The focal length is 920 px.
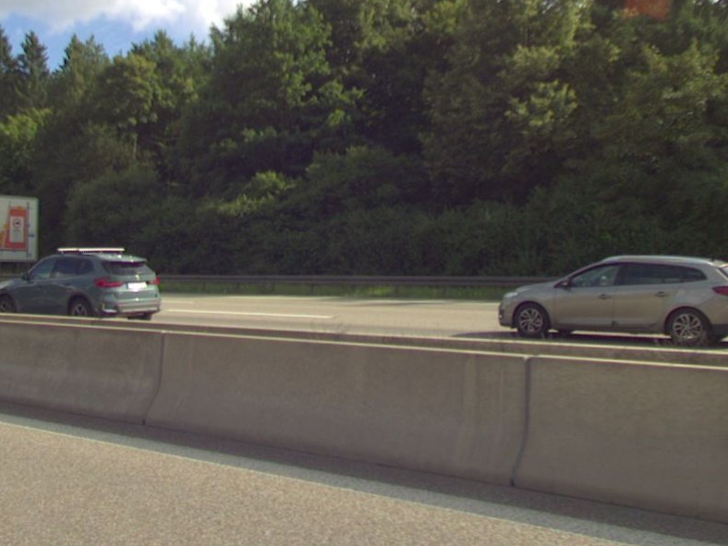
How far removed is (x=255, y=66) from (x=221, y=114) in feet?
17.2

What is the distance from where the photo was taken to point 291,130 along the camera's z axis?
193 ft

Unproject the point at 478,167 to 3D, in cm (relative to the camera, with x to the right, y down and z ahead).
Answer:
(490, -449, 4109)

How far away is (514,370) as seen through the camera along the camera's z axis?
627 cm

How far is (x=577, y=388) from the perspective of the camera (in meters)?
6.03

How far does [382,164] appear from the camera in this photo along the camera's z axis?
43.0m

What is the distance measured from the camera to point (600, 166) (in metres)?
35.9

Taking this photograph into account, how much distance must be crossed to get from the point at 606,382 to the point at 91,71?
6939 cm

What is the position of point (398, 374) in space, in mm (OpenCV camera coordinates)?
(233, 702, 6700)

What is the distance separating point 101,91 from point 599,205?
41679 mm

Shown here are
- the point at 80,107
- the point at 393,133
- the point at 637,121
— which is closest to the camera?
the point at 637,121

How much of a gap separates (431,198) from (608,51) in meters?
13.4

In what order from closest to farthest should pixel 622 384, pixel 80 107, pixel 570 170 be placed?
pixel 622 384, pixel 570 170, pixel 80 107

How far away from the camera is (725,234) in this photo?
3341cm

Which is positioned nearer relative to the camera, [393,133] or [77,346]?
[77,346]

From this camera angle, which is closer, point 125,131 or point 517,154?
point 517,154

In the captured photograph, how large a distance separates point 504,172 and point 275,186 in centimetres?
1204

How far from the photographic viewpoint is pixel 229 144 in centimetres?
5004

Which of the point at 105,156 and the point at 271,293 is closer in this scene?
the point at 271,293

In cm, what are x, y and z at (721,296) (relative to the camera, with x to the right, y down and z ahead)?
(561, 34, 1552)

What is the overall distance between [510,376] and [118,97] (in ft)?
204

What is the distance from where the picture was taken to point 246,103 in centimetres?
5725

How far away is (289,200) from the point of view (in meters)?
44.7
